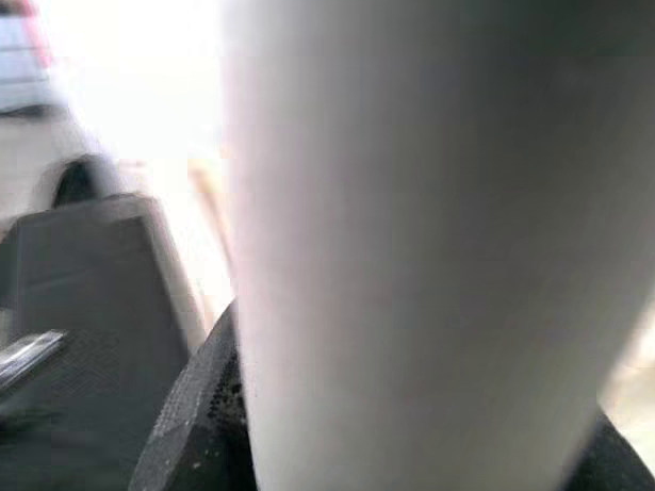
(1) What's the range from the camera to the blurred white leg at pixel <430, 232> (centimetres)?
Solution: about 4.7 cm
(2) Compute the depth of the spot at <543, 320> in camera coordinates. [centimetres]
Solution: about 5.2 cm
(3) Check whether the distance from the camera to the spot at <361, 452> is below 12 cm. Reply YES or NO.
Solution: YES
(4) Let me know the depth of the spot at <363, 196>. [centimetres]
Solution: about 4.6 cm
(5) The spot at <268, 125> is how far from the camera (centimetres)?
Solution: about 4.7 cm
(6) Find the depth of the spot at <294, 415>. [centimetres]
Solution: about 6.1 cm
